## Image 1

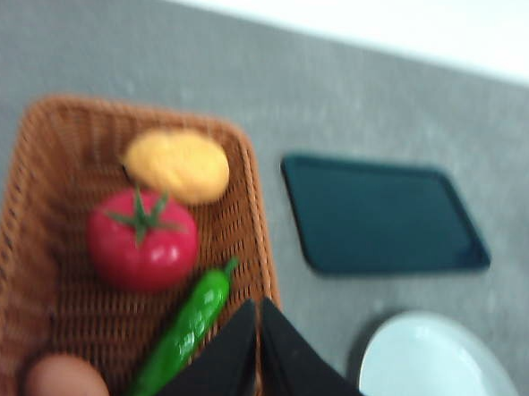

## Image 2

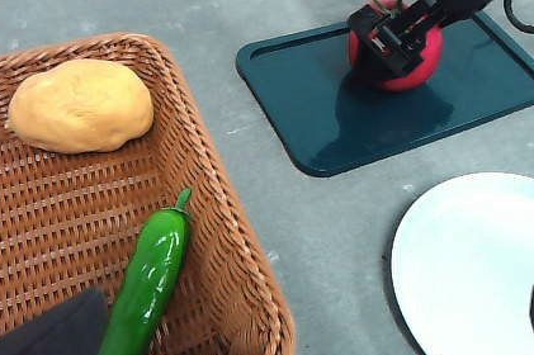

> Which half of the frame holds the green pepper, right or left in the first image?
Left.
